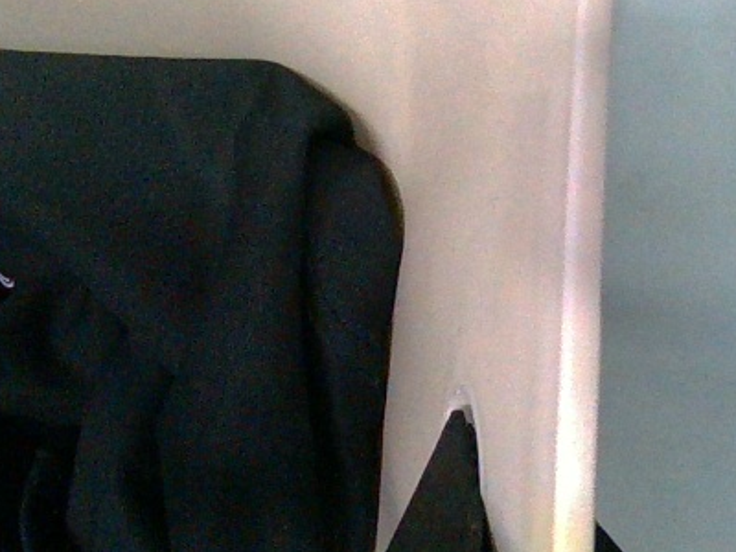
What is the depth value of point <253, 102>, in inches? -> I'd estimate 7.6 inches.
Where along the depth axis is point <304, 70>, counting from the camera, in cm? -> The camera is 19.3 centimetres from point <304, 70>.
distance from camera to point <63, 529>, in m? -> I'd estimate 0.202 metres.
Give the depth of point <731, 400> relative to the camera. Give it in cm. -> 30.0 centimetres from the camera.
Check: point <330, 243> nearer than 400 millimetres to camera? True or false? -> True
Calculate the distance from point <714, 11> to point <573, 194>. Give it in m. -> They're about 0.320 metres apart.
